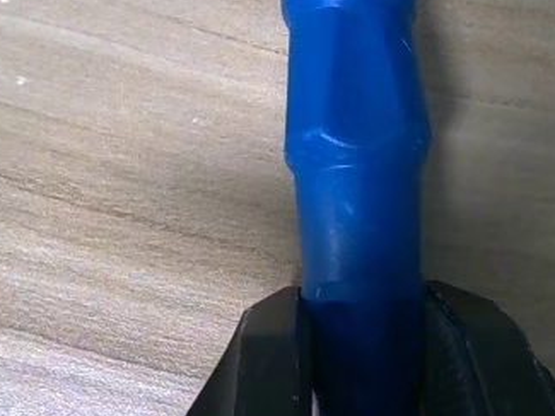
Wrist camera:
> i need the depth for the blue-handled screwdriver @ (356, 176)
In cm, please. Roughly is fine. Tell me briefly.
It's roughly 9 cm from the lens.
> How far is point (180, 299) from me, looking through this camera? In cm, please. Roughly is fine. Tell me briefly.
Around 11 cm.
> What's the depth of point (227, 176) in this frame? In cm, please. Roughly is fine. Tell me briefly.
Somewhere near 11 cm.
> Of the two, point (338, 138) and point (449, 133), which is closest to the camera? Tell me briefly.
That would be point (338, 138).
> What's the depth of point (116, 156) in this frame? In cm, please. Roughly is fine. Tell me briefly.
Depth: 11 cm.
